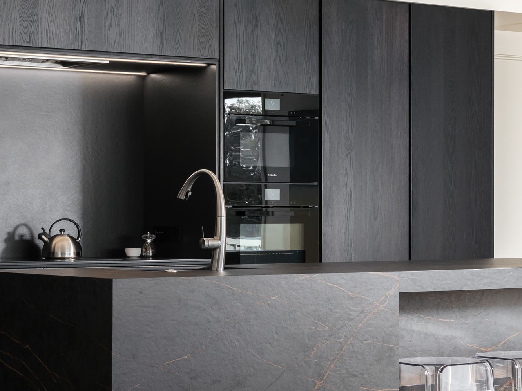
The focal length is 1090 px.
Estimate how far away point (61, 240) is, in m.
5.230
